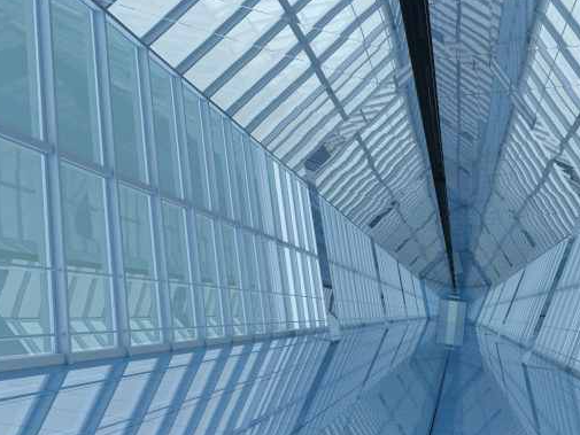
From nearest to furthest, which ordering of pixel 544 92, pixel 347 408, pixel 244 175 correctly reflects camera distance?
pixel 347 408
pixel 544 92
pixel 244 175

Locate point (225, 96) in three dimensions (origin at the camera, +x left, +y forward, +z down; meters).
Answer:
(1.22, 18.48, -2.26)

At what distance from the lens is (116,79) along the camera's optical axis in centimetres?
3443

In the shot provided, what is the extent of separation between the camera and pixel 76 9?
122 ft

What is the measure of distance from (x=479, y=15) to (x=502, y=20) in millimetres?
309

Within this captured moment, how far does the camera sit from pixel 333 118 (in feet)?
54.4

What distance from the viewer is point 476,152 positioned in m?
16.7

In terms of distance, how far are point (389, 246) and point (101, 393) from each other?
5025 cm

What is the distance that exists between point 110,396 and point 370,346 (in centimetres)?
1639

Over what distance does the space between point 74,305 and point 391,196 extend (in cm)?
986

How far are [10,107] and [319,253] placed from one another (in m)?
15.0

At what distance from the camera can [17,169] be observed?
33.7 meters

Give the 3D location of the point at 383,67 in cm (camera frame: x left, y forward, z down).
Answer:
(-108, 1126, -173)

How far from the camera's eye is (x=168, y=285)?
15.3 meters

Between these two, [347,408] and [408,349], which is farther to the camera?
[408,349]

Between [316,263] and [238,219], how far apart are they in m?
4.67

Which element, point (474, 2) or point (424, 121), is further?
point (424, 121)

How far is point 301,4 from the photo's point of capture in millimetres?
9627

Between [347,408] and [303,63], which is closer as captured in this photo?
[347,408]

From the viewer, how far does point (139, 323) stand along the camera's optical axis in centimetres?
2948

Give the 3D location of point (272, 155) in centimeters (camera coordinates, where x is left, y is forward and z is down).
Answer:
(45, 2601, -165)

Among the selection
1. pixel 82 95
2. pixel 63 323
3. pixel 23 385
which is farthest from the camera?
pixel 82 95

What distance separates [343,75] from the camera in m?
12.5
